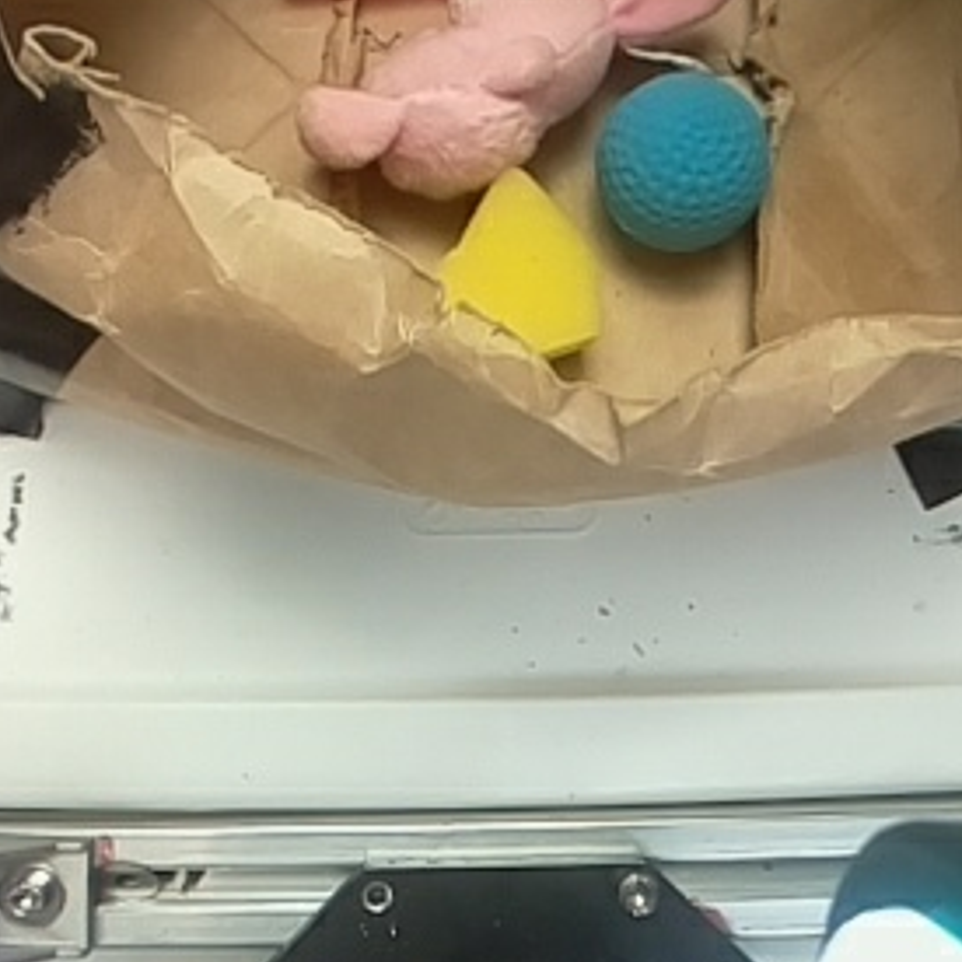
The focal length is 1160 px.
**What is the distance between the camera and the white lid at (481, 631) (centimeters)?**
28.3 centimeters

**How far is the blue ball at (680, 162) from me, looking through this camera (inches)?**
10.0 inches

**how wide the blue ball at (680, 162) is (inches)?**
1.5 inches

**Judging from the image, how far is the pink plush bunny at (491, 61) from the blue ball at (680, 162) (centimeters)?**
4.8 centimeters

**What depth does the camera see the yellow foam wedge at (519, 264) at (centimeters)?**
26.2 centimeters

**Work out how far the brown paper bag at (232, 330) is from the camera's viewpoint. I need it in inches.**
6.8 inches

